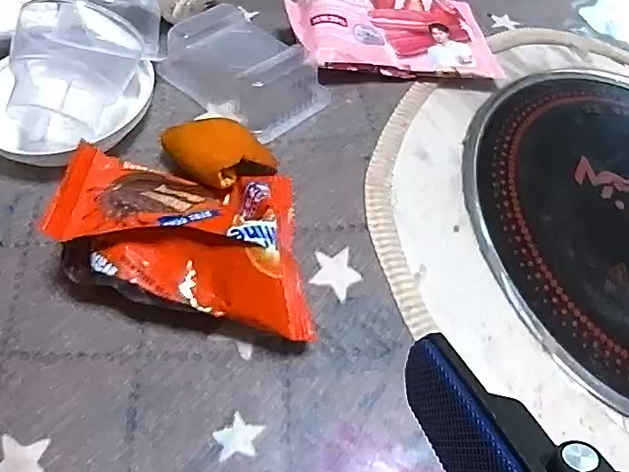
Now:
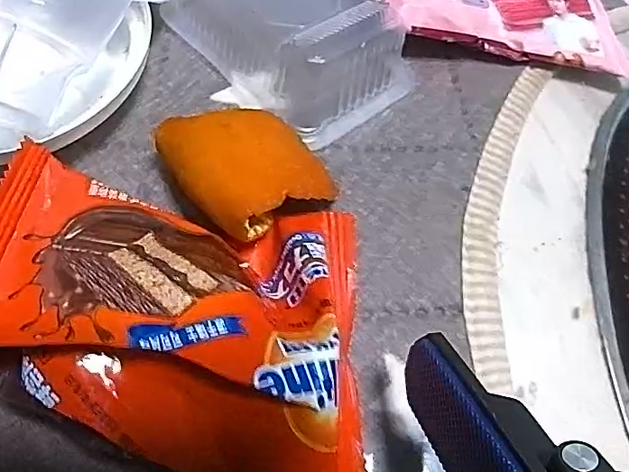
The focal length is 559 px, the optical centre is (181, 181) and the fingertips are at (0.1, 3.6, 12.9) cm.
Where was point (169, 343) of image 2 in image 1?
[180, 222]
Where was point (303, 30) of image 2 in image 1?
[250, 68]
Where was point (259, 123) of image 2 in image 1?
[226, 124]
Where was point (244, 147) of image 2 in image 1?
[217, 136]
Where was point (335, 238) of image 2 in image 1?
[277, 188]
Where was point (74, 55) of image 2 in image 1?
[107, 93]
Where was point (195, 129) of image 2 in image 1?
[186, 129]
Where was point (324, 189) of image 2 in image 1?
[269, 161]
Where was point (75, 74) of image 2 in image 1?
[105, 108]
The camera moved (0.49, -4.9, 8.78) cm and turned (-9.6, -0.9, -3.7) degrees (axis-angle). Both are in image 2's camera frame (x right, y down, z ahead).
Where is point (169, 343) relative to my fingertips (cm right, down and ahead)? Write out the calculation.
Same point in image 1: (180, 222)
Lens distortion: small
Without the rotation = (180, 222) rotated by (9.6, 0.9, 3.7) degrees = (189, 128)
Parallax in y = 128 - 343 = -215 px
Pixels from centre = 128 - 181 = -53 px
Depth = (focal length * move down - pixels from centre * move ahead) / parallax = (559 * (-4.9) - (-53) * 8.78) / (-215) = (-2739.1 - (-465.34)) / (-215) = -2273.76 / (-215) = 10.6 cm
Right of the camera = (x - centre x) * depth / focal length = (169 - 181) * 10.6 / 559 = -0.2 cm
Down from the camera = (y - centre y) * depth / focal length = (343 - 181) * 10.6 / 559 = 3.1 cm
From the fingertips = (right, down, depth) - fingertips = (-0.2, 3.1, 10.6) - (0.1, 3.6, 12.9) = (-0.3, -0.5, -2.3) cm
Between the fingers? maybe
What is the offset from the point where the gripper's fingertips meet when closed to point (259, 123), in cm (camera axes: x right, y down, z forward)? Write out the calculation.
Same point in image 1: (226, 124)
Lens distortion: small
Without the rotation = (226, 124) rotated by (9.6, 0.9, 3.7) degrees = (243, 30)
Parallax in y = 30 - 123 = -93 px
Pixels from centre = 30 - 181 = -151 px
Depth = (focal length * move down - pixels from centre * move ahead) / parallax = (559 * (-4.9) - (-151) * 8.78) / (-93) = (-2739.1 - (-1325.78)) / (-93) = -1413.32 / (-93) = 15.2 cm
Right of the camera = (x - centre x) * depth / focal length = (259 - 181) * 15.2 / 559 = 2.1 cm
Down from the camera = (y - centre y) * depth / focal length = (123 - 181) * 15.2 / 559 = -1.6 cm
From the fingertips = (right, down, depth) - fingertips = (2.1, -1.6, 15.2) - (0.1, 3.6, 12.9) = (2.0, -5.2, 2.3) cm
Between the fingers? no
